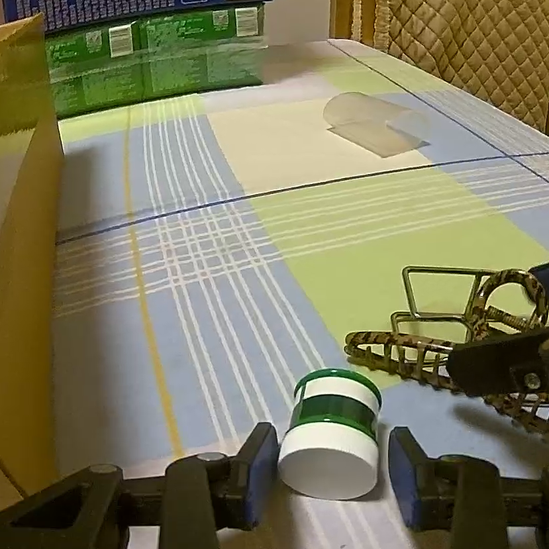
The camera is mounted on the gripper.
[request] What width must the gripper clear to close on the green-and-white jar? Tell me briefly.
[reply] The green-and-white jar: about 0.026 m.
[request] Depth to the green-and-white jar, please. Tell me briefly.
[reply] Estimated at 0.136 m.
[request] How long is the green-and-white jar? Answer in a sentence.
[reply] That's around 0.043 m.
